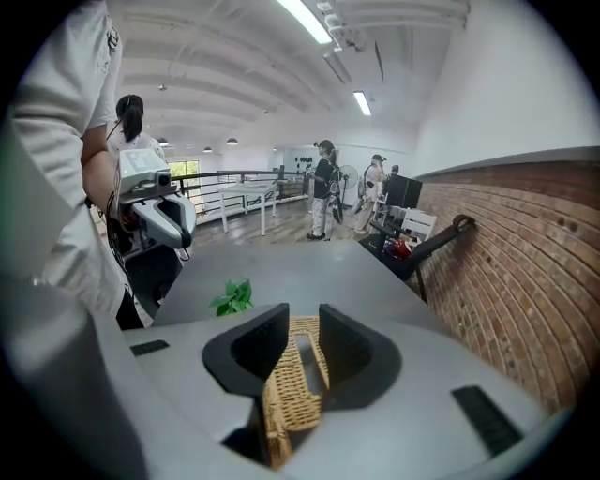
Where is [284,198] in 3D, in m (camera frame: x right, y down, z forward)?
(-0.661, -1.274, 4.644)

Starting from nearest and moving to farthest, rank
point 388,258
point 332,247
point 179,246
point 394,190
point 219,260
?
point 179,246 → point 219,260 → point 332,247 → point 388,258 → point 394,190

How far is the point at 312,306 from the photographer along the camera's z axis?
37.2cm

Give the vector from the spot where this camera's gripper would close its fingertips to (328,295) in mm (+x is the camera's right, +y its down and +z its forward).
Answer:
(82, 131, 304)

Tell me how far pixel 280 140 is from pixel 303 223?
137.86 inches

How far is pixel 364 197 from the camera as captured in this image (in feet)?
8.93

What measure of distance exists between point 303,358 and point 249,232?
2.52 m

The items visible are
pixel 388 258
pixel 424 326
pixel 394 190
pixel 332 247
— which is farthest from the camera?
pixel 394 190

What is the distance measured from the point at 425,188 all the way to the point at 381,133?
2.61 meters

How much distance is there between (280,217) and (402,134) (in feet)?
14.55

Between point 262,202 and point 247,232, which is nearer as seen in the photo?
point 262,202

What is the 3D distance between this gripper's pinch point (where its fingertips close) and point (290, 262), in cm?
44.7

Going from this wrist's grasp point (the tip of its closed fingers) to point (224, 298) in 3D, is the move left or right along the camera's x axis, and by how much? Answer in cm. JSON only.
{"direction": "left", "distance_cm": 16.6}

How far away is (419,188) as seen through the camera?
6.374 ft

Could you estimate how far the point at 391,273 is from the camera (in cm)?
51.8

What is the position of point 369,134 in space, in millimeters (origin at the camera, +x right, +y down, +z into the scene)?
(2119, -3281, 3746)

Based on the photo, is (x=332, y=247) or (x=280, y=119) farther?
(x=280, y=119)

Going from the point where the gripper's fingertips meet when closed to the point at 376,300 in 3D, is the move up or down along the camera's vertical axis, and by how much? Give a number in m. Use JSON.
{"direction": "down", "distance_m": 0.150}

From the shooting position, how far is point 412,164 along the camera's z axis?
3.44m

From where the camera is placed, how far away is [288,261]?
557 millimetres

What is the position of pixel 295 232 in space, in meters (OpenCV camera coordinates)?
(-0.161, -0.077, 2.704)

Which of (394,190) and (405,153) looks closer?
(394,190)

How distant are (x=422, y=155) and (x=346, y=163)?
2567 mm

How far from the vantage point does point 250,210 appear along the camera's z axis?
3.68 metres

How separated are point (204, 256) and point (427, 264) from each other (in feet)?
7.36

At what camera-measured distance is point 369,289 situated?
0.44 meters

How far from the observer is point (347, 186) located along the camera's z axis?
462.7 centimetres
